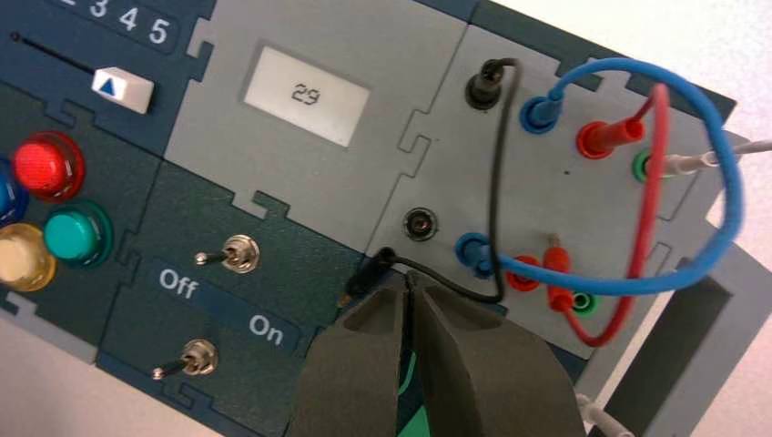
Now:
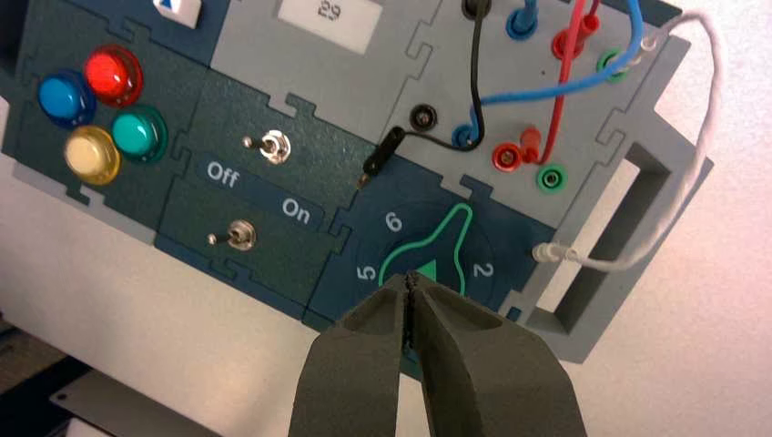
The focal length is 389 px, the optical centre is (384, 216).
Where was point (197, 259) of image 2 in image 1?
[146, 382]
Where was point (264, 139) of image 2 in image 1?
[226, 246]
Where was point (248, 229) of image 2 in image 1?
[208, 351]
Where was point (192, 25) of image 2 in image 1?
[142, 111]
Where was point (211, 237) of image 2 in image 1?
[158, 370]
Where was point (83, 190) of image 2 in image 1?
[11, 298]
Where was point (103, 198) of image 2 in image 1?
[34, 308]
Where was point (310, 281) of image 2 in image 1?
[284, 414]
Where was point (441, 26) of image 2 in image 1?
[441, 116]
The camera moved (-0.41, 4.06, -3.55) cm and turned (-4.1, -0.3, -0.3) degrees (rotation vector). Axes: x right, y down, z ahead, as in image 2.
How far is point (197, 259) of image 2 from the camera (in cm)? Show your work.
Same point in image 1: (146, 382)
Lens distortion: small
Without the rotation = (146, 382) rotated by (4.1, 0.3, 0.3) degrees = (154, 348)
Disparity in y = 348 − 259 = 89 px
Pixels from centre = 348 − 216 = 132 px
Depth = (focal length × move down − pixels from centre × move ahead) ÷ disparity = (389 × 4.06 − 132 × (-3.55)) ÷ 89 = (1579.34 − (-468.6)) ÷ 89 = 2047.94 ÷ 89 = 23.0 cm
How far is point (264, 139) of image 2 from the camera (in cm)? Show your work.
Same point in image 1: (226, 246)
Lens distortion: small
Without the rotation = (226, 246) rotated by (4.1, 0.3, 0.3) degrees = (229, 217)
Disparity in y = 217 − 139 = 78 px
Pixels from centre = 217 − 216 = 1 px
Depth = (focal length × move down − pixels from centre × move ahead) ÷ disparity = (389 × 4.06 − 1 × (-3.55)) ÷ 78 = (1579.34 − (-3.55)) ÷ 78 = 1582.89 ÷ 78 = 20.3 cm
